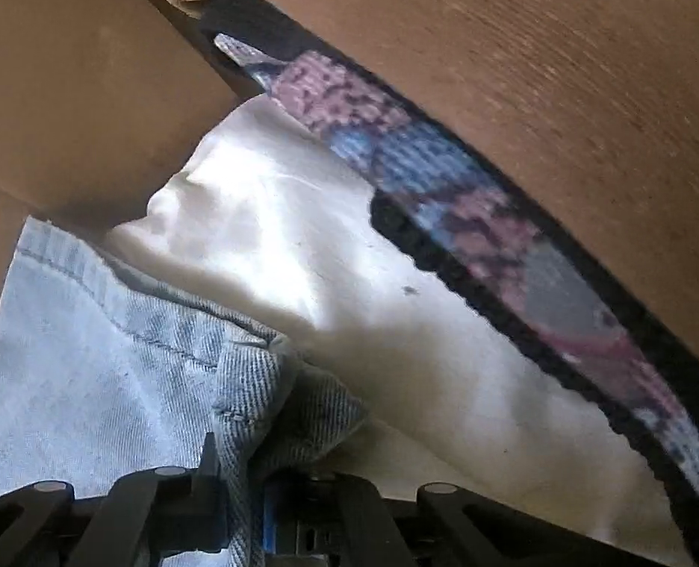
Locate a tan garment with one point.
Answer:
(588, 57)

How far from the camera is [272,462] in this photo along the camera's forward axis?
0.381 ft

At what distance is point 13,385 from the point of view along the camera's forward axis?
177 mm

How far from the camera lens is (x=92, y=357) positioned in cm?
16.4

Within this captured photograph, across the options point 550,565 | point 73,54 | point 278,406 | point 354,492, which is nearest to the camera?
point 550,565

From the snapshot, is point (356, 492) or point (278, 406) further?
point (278, 406)

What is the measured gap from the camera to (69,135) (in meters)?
0.177

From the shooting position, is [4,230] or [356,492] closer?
[356,492]

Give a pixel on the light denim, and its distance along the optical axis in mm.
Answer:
(101,363), 162 mm

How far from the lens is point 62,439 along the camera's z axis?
16.4 cm

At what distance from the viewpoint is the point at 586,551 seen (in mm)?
67

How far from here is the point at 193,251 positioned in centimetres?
17.7

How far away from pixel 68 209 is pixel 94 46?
64 mm

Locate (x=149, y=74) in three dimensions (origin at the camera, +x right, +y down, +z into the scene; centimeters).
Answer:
(-6.9, -7.7, 18.2)

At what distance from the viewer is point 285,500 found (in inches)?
3.97

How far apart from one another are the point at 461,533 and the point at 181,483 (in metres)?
0.051

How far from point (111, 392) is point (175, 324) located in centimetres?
3.4

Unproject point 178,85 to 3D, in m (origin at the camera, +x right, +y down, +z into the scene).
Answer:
(-0.061, -0.074, 0.190)

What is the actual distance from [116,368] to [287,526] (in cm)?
8.8
